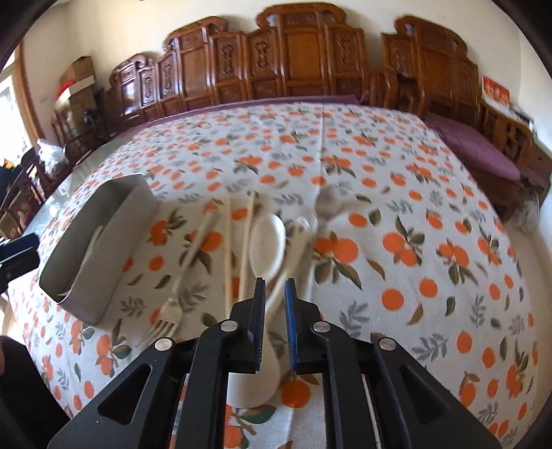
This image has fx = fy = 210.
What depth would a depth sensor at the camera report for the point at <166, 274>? approximately 19.9 cm
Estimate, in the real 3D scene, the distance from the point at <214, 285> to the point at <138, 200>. approximately 15.7 cm
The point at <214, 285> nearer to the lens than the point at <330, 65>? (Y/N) Y
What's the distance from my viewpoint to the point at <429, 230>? approximately 19.5 cm
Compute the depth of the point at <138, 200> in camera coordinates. approximately 23.1 cm
